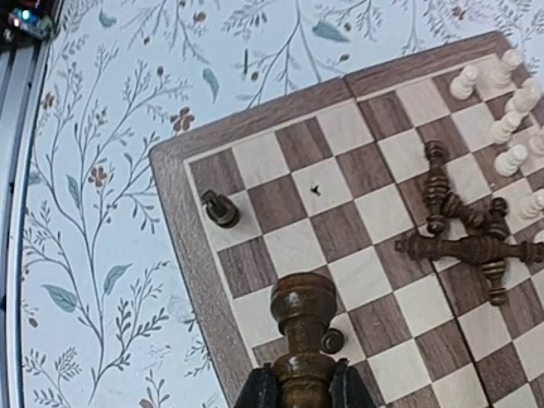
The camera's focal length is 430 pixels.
Please report the distance between the lens and the spot at (439, 25).
Answer: About 32.1 centimeters from the camera.
Could you estimate how far the spot at (351, 402) is from the camera?
Answer: 7.7 centimeters.
the depth at the spot at (366, 239)?
Answer: Roughly 25.4 centimeters.
At what distance from the camera does the spot at (313, 130) appear?
Answer: Around 27.5 centimeters.
Range to the spot at (258, 185)?
Answer: About 26.9 centimeters from the camera.
How far is the spot at (277, 222) from me, looking through this camera?
Answer: Estimated at 26.2 centimeters.
